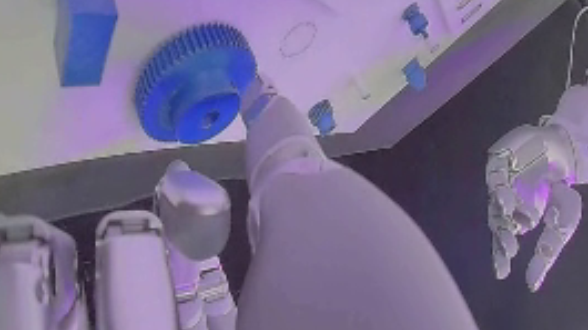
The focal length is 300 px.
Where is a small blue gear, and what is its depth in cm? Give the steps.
Pixel: (189, 87)
Edge pixels: (147, 133), (242, 37)
Size in the image = √((242 - 147)² + (133 - 37)²) = 135 px
Actual size ≈ 5.6 cm
Distance from the camera = focal length × actual size / size in the image = 300 × 5.6 / 135 = 12.4 cm
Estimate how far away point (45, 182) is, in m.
0.141
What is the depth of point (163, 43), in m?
0.113
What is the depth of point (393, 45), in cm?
23.6
